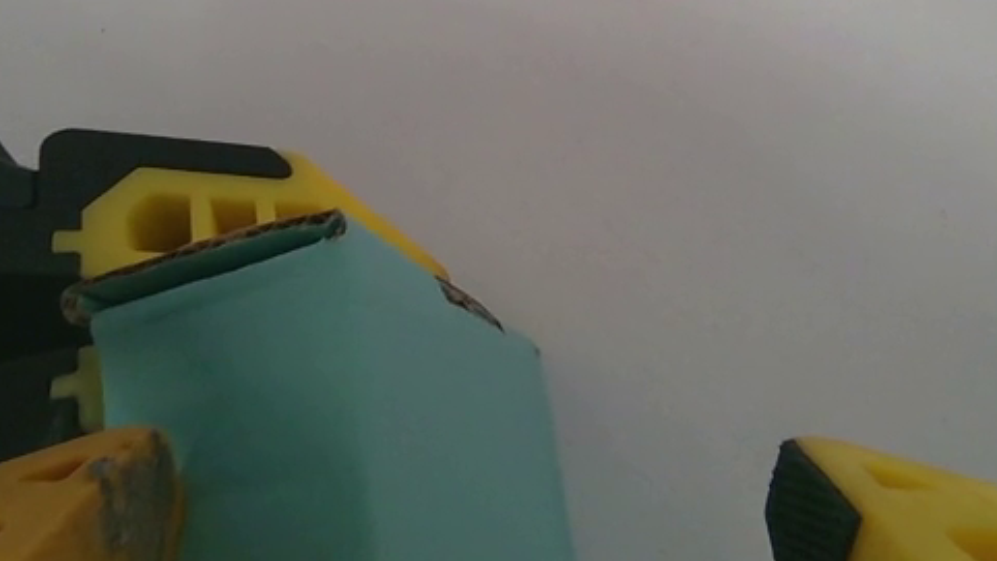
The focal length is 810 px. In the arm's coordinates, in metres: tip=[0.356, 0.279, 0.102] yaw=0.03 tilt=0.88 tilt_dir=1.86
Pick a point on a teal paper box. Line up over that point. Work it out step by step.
Teal paper box: pixel (363, 491)
Where the gripper would land: (601, 495)
Gap right in the image ~ -0.010 m
Gap up in the image ~ -0.001 m
Image right, in the arm's axes = (cos(yaw), sin(yaw)) = (cos(0.03), sin(0.03)) = (1.000, 0.030)
Image up, in the arm's axes = (-sin(yaw), cos(yaw)) = (-0.030, 1.000)
Move = gap right * image right + gap up * image up = -0.010 * (1.000, 0.030) + (-0.001) * (-0.030, 1.000) = (-0.010, -0.001) m
New position = tip + move = (0.356, 0.279) + (-0.010, -0.001) = (0.346, 0.278) m
Length of the move = sqrt((-0.010)**2 + (-0.001)**2) = 0.010 m
Lined up to begin with (within 0.02 m)? 0.010 < 0.02, so yes
